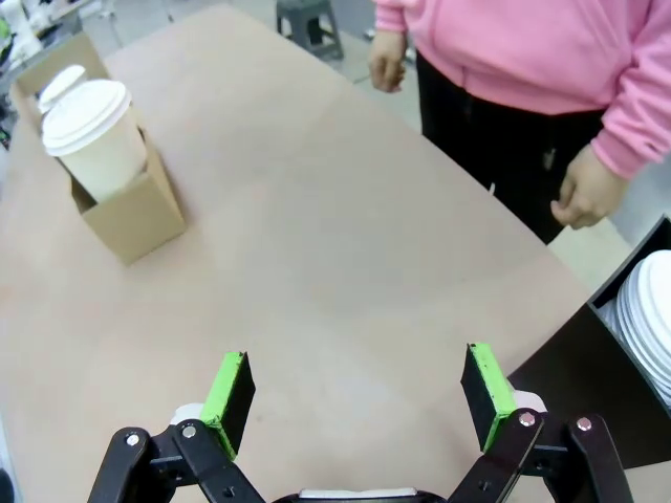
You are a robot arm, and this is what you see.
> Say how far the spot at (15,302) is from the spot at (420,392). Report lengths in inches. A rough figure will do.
~19 in
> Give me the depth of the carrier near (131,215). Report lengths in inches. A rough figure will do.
~13 in
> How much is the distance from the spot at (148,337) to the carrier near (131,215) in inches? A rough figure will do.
~5 in
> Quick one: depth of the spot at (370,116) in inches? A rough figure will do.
~18 in
